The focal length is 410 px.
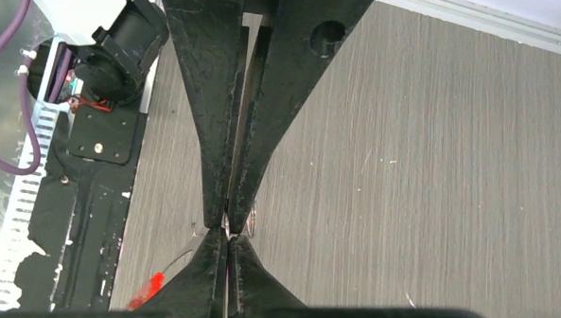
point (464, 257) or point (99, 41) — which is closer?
point (99, 41)

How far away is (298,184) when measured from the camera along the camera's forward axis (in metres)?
0.53

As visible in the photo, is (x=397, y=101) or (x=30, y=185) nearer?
(x=30, y=185)

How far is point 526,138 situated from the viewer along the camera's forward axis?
2.178 ft

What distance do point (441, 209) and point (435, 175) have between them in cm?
4.8

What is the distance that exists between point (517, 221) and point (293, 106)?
0.62 meters

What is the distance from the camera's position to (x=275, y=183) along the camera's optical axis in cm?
52.2

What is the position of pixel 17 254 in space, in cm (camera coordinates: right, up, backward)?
(-28.4, -10.2, -40.7)

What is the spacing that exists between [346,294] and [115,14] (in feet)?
1.34

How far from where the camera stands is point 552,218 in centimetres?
64.2

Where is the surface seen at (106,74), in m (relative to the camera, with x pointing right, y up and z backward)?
(-0.161, 0.078, -0.368)

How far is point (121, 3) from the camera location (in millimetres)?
358

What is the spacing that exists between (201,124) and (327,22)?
42mm

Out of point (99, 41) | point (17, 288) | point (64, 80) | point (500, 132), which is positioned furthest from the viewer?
point (500, 132)

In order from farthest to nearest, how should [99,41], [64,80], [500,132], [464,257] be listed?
1. [500,132]
2. [464,257]
3. [64,80]
4. [99,41]

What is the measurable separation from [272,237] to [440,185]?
257 millimetres

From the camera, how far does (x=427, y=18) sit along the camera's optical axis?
0.66m

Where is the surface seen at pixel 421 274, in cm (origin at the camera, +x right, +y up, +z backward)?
(18.6, -15.4, -55.4)

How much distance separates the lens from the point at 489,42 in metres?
0.69

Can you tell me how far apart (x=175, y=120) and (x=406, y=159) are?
0.32 metres

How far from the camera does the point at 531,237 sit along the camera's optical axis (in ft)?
2.04

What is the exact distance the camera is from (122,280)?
0.44 m

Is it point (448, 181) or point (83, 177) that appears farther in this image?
point (448, 181)
